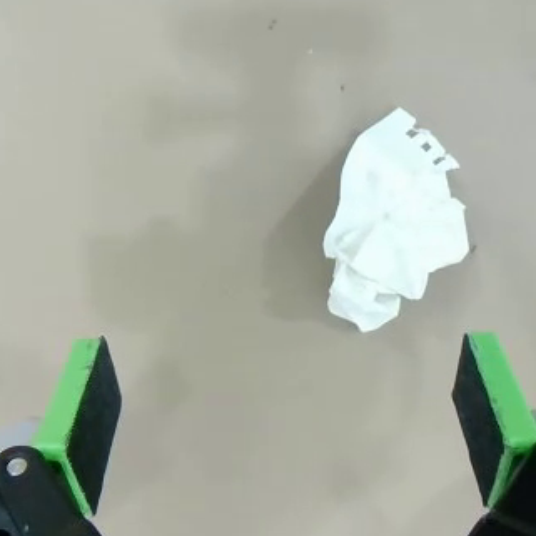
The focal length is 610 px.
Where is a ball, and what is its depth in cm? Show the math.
Pixel: (393, 229)
Endpoints: (334, 270), (452, 157)
Size in the image = sqrt((452 - 334)^2 + (270 - 157)^2) = 163 px
Physical size ≈ 6.5 cm
Depth = focal length * physical size / size in the image = 610 * 6.5 / 163 = 24.3 cm
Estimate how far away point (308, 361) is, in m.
0.255
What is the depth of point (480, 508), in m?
0.280
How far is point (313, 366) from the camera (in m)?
0.255
